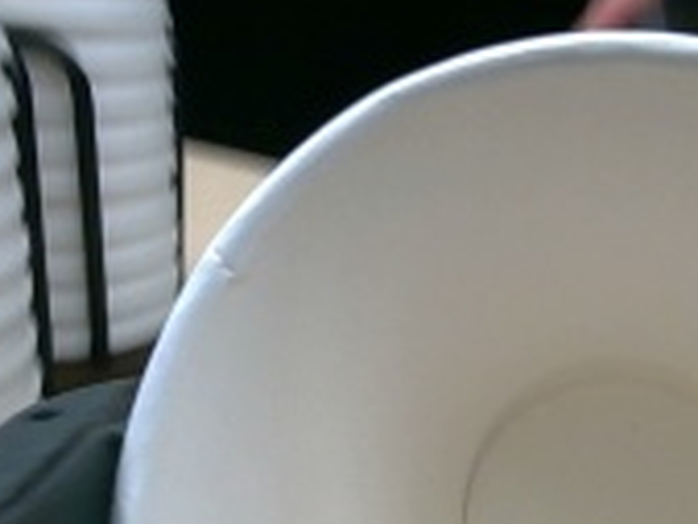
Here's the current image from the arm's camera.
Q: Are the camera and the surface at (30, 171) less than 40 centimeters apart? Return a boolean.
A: True
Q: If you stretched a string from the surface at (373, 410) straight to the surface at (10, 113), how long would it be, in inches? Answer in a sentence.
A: distance from the surface at (373, 410) to the surface at (10, 113) is roughly 7.6 inches
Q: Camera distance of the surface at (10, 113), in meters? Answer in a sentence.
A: Relative to the camera, the surface at (10, 113) sits at a depth of 0.259 meters.
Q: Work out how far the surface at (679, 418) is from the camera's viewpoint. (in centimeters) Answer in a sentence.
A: The surface at (679, 418) has a depth from the camera of 10.8 centimeters.
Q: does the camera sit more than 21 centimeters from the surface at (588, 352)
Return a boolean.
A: False
